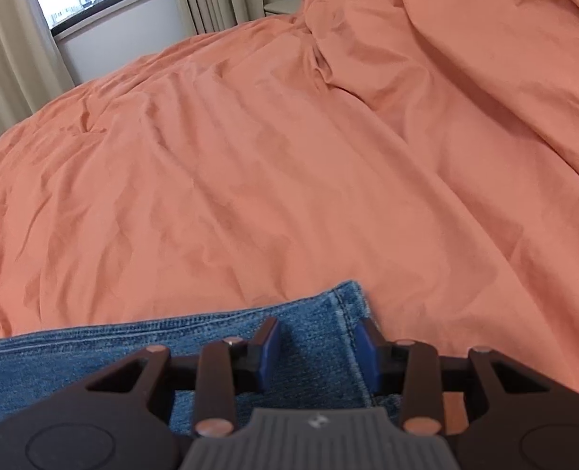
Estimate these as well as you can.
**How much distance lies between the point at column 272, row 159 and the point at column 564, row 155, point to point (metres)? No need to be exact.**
0.22

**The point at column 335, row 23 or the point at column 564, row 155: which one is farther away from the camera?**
point at column 335, row 23

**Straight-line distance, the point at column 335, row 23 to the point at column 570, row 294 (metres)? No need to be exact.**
0.41

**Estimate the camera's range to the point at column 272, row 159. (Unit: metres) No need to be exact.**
0.27

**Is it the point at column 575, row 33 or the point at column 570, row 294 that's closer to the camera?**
point at column 570, row 294

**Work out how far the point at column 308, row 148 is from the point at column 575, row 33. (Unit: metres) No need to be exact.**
0.25

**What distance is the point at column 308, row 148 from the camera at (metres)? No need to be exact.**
0.27

